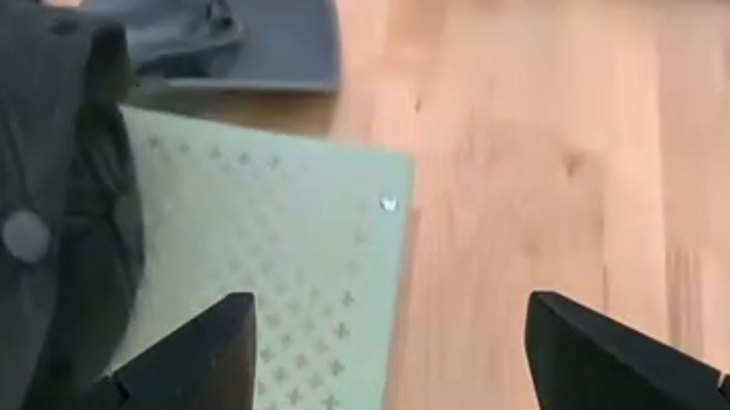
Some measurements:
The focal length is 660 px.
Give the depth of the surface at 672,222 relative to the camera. about 52.0 centimeters
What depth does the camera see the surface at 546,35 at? about 58.4 centimeters
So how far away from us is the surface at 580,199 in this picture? about 52.0 centimeters
